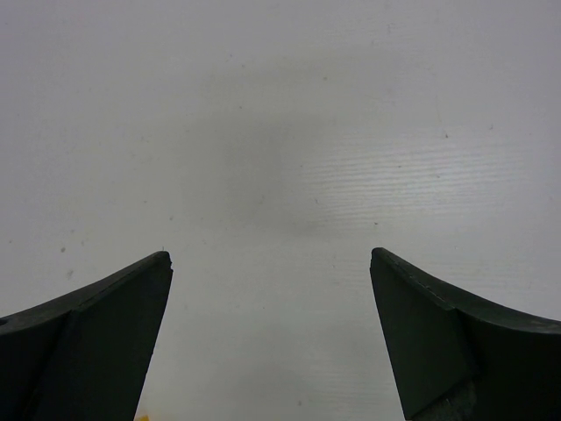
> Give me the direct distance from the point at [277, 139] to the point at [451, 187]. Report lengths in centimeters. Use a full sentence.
A string stretched from the point at [277, 139] to the point at [451, 187] would measure 16.3 centimeters.
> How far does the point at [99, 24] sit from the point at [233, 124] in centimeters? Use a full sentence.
The straight-line distance between the point at [233, 124] and the point at [99, 24] is 21.1 centimeters.
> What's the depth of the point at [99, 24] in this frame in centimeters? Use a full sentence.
Relative to the camera, the point at [99, 24] sits at a depth of 39.1 centimeters.
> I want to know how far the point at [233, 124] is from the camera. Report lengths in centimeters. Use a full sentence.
The point at [233, 124] lies at roughly 34.5 centimeters from the camera.
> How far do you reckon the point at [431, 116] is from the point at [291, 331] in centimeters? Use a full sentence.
The vector from the point at [431, 116] to the point at [291, 331] has a length of 23.1 centimeters.
